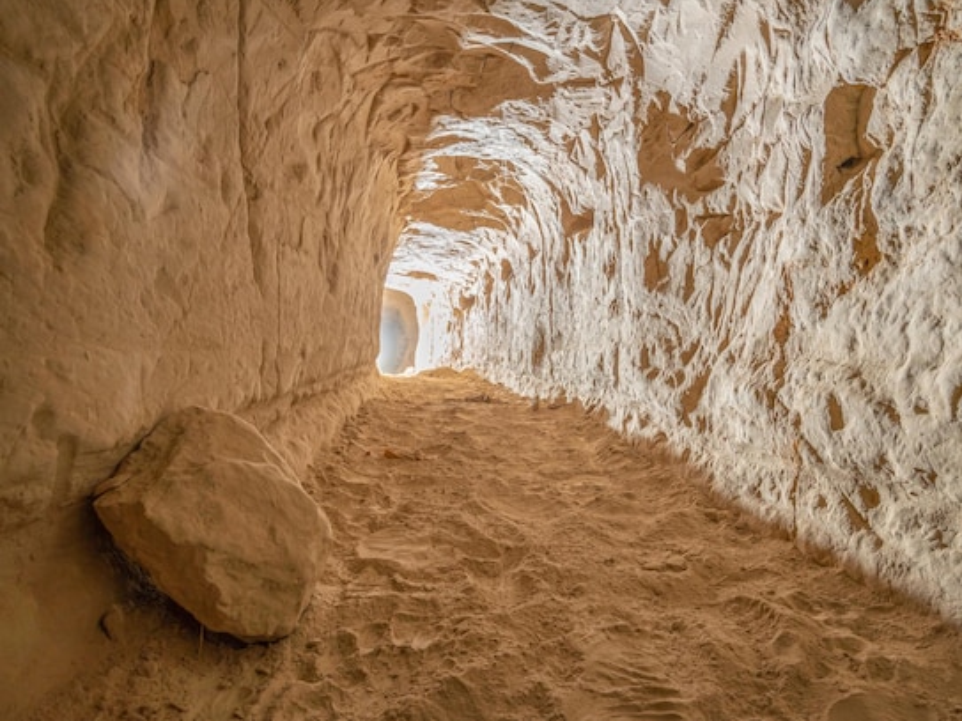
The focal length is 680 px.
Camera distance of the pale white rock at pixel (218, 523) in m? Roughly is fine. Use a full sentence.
From the viewpoint of this photo, the pale white rock at pixel (218, 523) is 1.8 metres away.
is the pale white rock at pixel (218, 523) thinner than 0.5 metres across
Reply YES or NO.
NO
